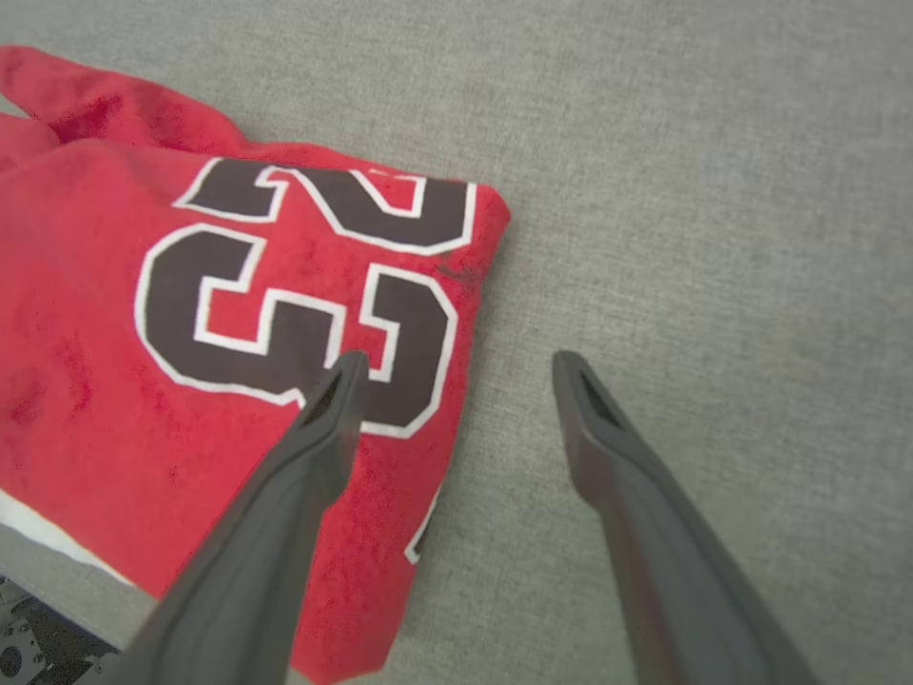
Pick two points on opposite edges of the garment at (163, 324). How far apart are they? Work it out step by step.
Real size ≈ 14.8 cm
Edges: (93, 552), (227, 119)
Size in the image = sqrt((227 - 93)^2 + (552 - 119)^2) = 453 px
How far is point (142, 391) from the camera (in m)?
0.131
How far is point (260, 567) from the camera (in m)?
0.060
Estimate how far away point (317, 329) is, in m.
0.118
